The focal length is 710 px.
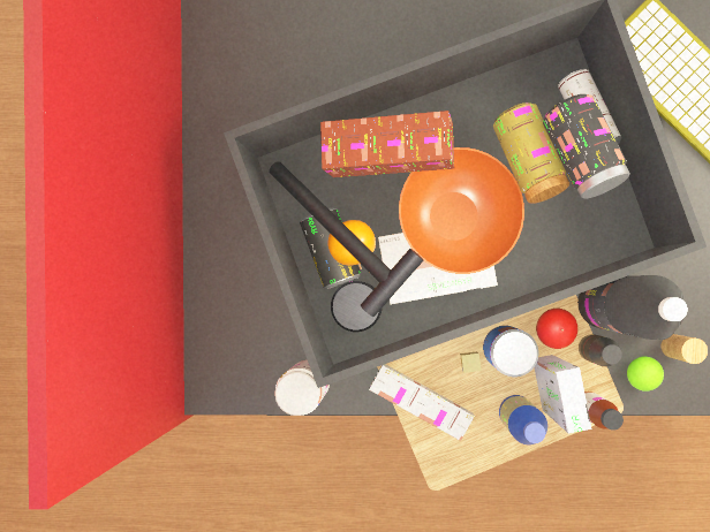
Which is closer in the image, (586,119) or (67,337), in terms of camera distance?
(67,337)

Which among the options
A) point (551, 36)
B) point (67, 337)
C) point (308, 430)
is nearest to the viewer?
point (67, 337)

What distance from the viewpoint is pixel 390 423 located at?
2067 mm

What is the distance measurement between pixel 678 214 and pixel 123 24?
82.9cm

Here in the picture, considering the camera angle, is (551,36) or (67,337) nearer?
(67,337)

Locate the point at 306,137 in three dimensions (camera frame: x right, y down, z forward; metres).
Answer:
(-0.082, -0.215, 1.207)

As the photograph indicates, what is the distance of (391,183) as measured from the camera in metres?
1.210

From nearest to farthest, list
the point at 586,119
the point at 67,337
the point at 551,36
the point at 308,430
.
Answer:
1. the point at 67,337
2. the point at 586,119
3. the point at 551,36
4. the point at 308,430

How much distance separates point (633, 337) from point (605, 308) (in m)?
0.196

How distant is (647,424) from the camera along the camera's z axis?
202.0cm

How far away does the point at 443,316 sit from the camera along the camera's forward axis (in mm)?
1199

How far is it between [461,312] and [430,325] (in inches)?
2.24

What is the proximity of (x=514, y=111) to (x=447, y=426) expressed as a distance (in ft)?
1.683

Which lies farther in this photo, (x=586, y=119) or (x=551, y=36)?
(x=551, y=36)

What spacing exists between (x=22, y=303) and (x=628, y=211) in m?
1.746

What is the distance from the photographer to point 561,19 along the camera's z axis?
41.52 inches

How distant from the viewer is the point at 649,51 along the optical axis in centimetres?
117.7

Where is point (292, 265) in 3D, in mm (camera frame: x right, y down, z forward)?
(-102, -1, 1160)

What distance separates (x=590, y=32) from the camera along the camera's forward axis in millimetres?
1132

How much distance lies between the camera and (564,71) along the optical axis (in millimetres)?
1196

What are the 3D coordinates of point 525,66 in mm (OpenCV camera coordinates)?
(286, -336, 1200)

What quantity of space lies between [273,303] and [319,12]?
0.501m

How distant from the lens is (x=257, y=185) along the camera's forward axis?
1108 mm
